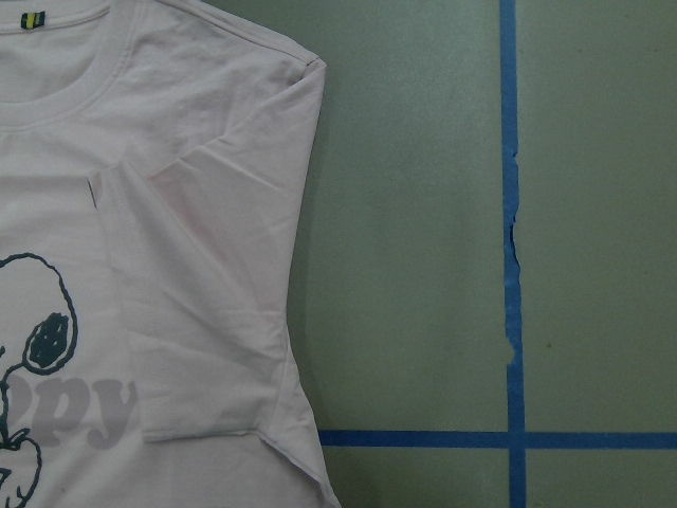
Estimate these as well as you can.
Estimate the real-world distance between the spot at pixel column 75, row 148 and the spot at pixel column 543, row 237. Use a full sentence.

The distance from the spot at pixel column 75, row 148 to the spot at pixel column 543, row 237 is 0.309m.

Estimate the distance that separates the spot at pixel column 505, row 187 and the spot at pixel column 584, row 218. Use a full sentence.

The spot at pixel column 505, row 187 and the spot at pixel column 584, row 218 sit about 0.052m from each other.

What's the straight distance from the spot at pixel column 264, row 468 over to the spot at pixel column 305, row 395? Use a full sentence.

The real-world distance between the spot at pixel column 264, row 468 and the spot at pixel column 305, row 395 is approximately 0.051m.

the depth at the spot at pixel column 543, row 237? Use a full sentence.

From the viewpoint of this photo, the spot at pixel column 543, row 237 is 0.305m away.

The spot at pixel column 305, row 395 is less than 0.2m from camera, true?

nope

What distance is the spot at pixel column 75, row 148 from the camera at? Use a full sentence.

The distance from the camera to the spot at pixel column 75, row 148 comes out to 0.326m.

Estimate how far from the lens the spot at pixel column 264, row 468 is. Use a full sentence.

The depth of the spot at pixel column 264, row 468 is 0.301m.

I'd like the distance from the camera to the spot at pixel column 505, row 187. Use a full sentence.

The spot at pixel column 505, row 187 appears at a camera distance of 0.309m.

